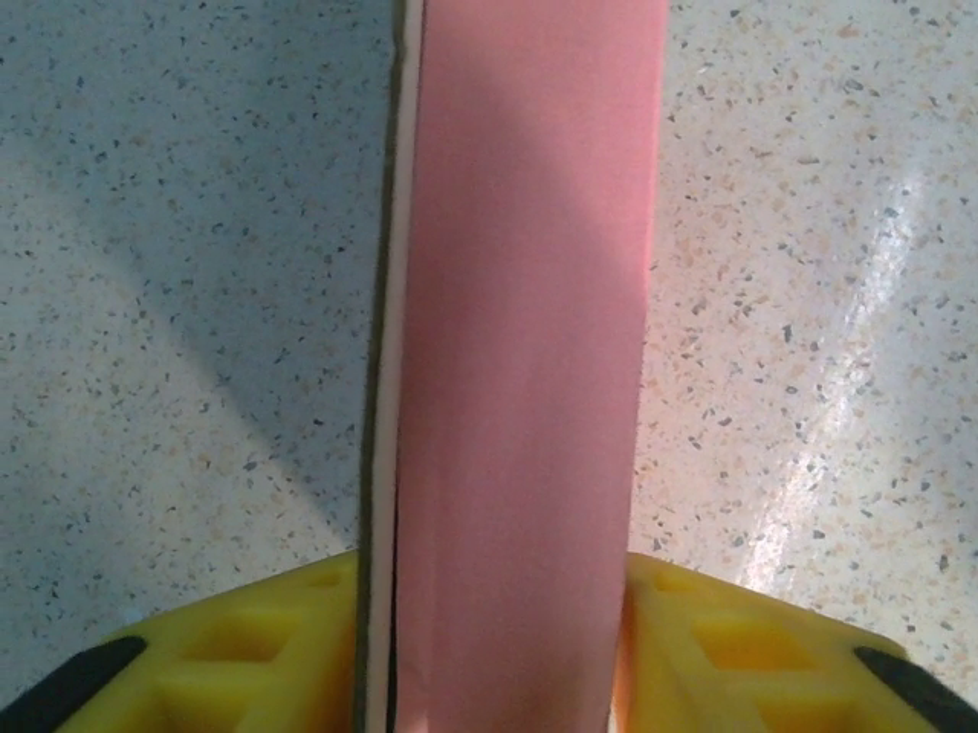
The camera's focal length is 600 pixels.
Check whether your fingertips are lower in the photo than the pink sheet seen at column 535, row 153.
Yes.
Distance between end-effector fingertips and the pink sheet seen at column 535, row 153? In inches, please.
About 2.5 inches from the pink sheet.
